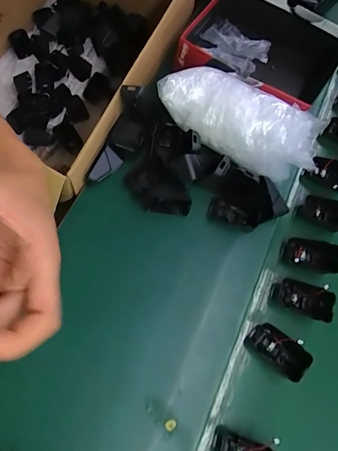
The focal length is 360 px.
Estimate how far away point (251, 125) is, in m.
0.521
